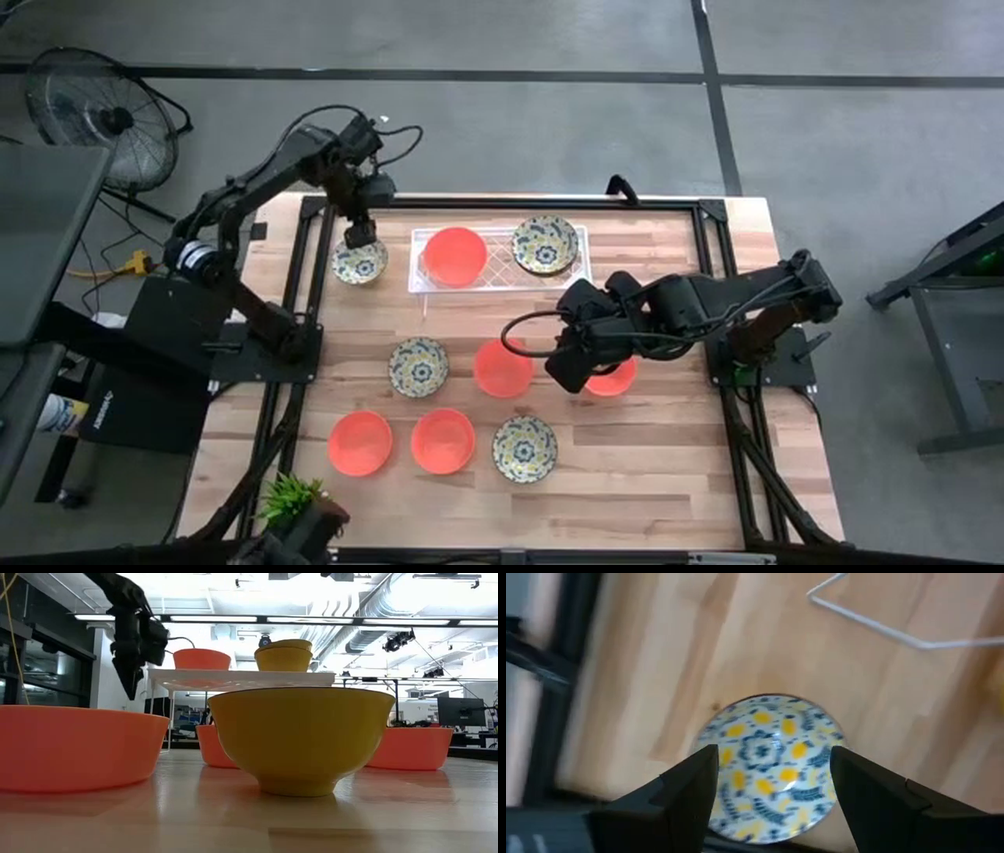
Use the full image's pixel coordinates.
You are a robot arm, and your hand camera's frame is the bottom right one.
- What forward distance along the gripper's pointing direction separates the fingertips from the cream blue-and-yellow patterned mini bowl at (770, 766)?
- 4.1 in
